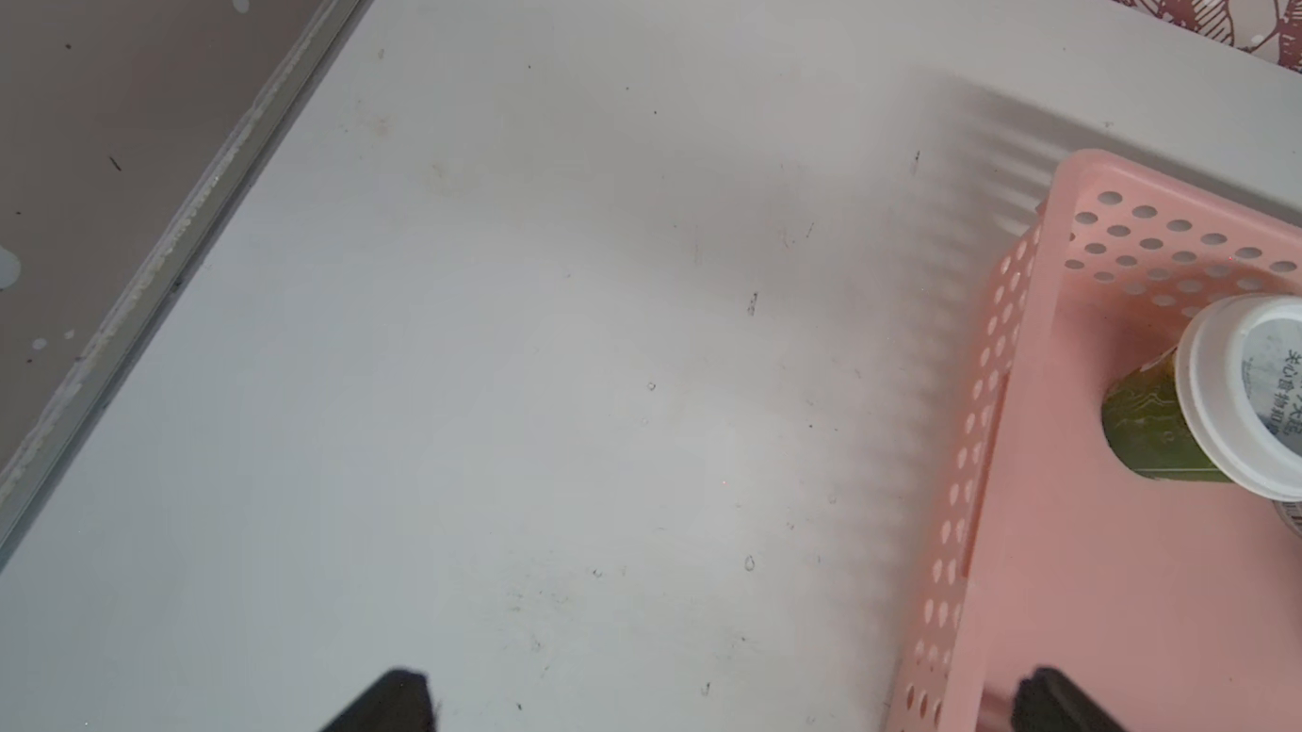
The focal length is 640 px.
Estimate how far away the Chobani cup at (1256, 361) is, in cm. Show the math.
Actual size ≈ 6.5 cm
Opposite edges: (1236, 482), (1268, 295)
Size in the image = sqrt((1268 - 1236)^2 + (482 - 295)^2) = 190 px
Distance from the camera = focal length * actual size / size in the image = 640 * 6.5 / 190 = 21.9 cm
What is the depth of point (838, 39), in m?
0.354
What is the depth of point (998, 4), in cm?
37.1
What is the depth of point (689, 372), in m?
0.292
